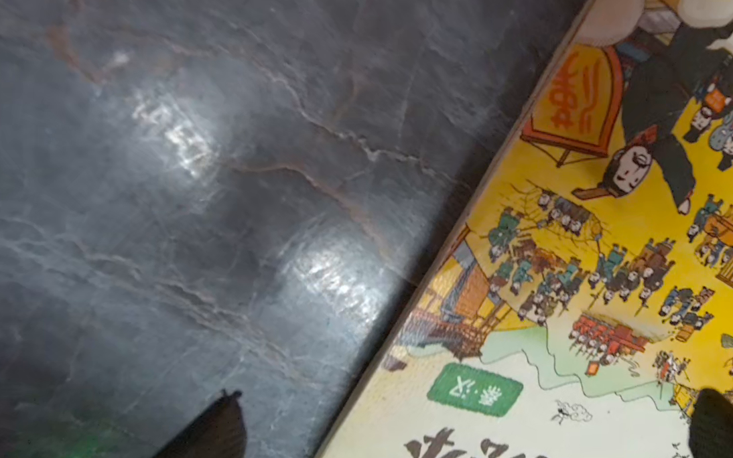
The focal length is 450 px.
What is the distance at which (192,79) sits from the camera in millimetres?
112

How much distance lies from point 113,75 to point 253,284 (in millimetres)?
57

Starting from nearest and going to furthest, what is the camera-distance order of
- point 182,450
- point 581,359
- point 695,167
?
point 182,450 → point 695,167 → point 581,359

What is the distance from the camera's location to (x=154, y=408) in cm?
14.8

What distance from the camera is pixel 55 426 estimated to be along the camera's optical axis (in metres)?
0.15

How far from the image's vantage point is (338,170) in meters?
0.12

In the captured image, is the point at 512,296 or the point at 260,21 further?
the point at 512,296

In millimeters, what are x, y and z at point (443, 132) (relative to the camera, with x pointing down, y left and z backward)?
(-24, -21, -118)

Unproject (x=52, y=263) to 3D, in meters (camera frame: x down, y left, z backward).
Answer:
(0.006, 0.072, -0.130)

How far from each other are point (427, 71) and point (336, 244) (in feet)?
0.17

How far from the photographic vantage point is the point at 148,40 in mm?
109

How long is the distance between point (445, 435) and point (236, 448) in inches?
2.87

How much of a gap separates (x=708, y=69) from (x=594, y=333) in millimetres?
85

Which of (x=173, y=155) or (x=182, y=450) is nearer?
(x=182, y=450)

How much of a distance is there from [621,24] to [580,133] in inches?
1.14

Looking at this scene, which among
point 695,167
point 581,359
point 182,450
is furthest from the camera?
point 581,359

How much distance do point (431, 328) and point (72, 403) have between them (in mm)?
95

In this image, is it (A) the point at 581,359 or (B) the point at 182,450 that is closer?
(B) the point at 182,450

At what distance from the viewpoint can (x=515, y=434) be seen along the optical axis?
15.7cm

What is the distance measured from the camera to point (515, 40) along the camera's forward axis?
0.353 feet

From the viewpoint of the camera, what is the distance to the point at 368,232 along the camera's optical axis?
128 mm

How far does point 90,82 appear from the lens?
0.369ft

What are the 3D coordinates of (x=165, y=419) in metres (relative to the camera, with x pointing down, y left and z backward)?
(0.048, 0.053, -0.150)
